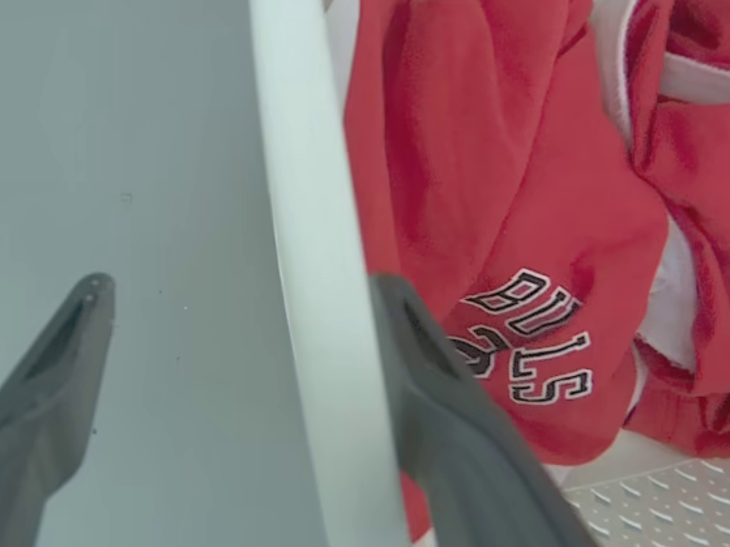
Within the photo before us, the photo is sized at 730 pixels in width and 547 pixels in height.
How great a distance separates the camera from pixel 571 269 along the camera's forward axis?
0.20m

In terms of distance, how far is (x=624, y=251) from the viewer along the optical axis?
199mm

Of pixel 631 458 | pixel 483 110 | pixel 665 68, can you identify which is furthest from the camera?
pixel 631 458

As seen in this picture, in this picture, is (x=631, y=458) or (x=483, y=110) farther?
(x=631, y=458)

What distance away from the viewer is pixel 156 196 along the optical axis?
0.722ft

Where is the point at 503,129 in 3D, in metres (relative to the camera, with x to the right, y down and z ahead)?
(0.036, -0.038, 0.181)

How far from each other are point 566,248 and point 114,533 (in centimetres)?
17.5

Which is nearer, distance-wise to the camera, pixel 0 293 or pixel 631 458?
pixel 0 293

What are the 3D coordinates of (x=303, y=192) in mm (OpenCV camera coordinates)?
(-8, -10, 83)

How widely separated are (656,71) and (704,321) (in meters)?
0.08

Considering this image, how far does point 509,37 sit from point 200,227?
0.12m

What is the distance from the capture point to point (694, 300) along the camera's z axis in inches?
8.51

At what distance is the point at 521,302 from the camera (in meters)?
0.19

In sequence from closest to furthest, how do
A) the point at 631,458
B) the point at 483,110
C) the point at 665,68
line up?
the point at 483,110
the point at 665,68
the point at 631,458

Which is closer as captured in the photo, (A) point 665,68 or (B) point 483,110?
(B) point 483,110

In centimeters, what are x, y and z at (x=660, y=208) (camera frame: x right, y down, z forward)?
(8.3, -1.9, 20.2)

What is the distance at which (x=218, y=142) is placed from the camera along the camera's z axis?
228 mm

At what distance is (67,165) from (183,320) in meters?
0.07

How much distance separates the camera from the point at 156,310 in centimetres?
21.9

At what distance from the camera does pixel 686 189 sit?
202mm

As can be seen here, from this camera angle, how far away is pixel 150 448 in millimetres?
217

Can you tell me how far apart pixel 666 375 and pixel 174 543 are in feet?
0.57

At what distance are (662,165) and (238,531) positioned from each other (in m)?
0.18
